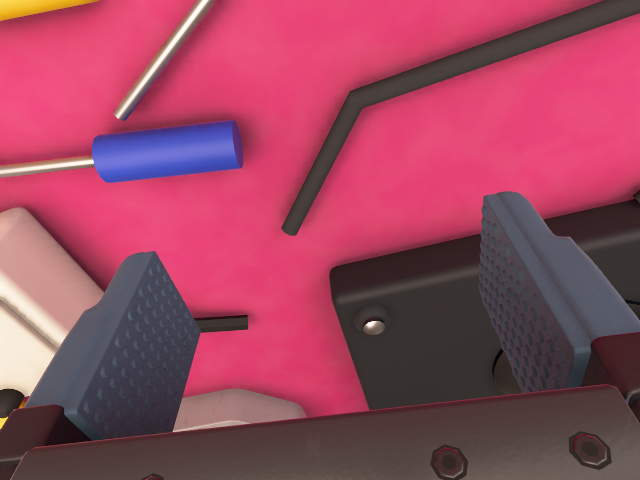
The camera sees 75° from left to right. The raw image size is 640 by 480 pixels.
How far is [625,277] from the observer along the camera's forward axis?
1.258ft

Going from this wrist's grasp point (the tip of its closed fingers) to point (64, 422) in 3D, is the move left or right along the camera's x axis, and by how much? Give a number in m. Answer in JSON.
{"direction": "left", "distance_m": 0.053}

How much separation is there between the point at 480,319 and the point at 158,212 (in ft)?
1.042

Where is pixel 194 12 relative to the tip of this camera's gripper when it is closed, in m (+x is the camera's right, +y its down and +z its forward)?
(-0.077, -0.148, 0.123)

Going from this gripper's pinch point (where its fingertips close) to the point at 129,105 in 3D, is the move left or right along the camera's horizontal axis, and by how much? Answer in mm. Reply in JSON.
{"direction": "left", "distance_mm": 131}

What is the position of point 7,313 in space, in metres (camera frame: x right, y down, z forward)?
(-0.236, 0.056, 0.317)

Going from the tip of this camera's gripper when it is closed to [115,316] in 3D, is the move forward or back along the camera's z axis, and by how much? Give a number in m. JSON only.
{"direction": "back", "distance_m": 0.026}

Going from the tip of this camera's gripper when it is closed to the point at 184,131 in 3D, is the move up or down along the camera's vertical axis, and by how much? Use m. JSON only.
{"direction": "up", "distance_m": 0.087}

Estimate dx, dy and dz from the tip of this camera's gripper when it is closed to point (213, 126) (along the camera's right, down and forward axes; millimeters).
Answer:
(-77, -91, 168)

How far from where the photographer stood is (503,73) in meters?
0.309

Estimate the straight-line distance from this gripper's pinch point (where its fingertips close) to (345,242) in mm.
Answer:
272

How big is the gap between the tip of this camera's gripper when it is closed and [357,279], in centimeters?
26.4

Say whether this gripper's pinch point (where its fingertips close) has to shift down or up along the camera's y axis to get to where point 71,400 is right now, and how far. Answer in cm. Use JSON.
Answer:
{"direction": "down", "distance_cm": 2.3}

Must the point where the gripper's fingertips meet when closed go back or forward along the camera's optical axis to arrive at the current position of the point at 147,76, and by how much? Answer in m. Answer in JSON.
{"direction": "forward", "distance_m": 0.144}

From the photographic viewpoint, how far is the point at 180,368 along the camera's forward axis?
0.420 feet

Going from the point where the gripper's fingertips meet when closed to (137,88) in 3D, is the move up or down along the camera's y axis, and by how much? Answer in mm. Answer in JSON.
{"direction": "up", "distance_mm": 111}

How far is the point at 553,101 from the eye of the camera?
0.325 meters

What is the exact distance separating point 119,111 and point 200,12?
0.089 metres

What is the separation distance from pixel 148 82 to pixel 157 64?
0.014 meters

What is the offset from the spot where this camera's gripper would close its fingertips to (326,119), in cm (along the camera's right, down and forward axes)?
(0.4, -10.3, 19.2)
